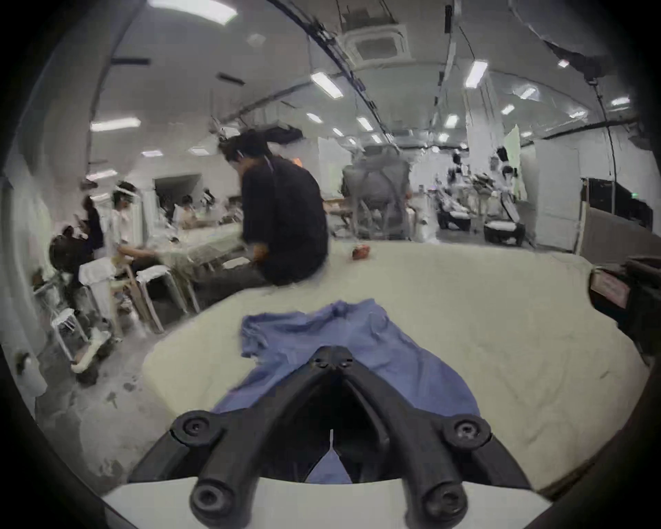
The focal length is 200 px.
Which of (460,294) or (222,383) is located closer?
(222,383)

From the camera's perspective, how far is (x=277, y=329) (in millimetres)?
399

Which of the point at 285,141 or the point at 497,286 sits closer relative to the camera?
the point at 497,286

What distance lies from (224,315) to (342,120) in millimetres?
6908

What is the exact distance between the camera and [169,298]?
122.0 centimetres

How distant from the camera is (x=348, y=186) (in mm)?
1298

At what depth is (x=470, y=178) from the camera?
7.893 feet

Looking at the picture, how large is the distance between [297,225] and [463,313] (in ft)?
1.92

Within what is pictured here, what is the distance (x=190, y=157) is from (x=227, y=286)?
5762mm

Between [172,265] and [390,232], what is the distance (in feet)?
5.45

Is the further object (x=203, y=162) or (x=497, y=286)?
(x=203, y=162)

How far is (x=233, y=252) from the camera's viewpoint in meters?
1.49

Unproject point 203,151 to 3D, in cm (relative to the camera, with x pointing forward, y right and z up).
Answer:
(426.8, -368.8, 331.6)

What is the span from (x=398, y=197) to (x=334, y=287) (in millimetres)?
879

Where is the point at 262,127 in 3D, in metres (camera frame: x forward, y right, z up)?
(4.460, -1.952, 3.914)

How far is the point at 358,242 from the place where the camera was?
1.18 m

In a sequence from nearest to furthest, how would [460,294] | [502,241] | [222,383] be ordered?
[222,383] < [460,294] < [502,241]

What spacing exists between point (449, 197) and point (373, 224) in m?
2.54

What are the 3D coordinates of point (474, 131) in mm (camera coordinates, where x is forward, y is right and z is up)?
(3356, 3687, 3441)

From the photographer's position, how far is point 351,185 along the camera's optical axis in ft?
4.22

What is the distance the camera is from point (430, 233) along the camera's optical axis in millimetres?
2924

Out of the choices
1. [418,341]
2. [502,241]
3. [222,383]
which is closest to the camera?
[222,383]

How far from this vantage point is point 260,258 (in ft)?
2.22
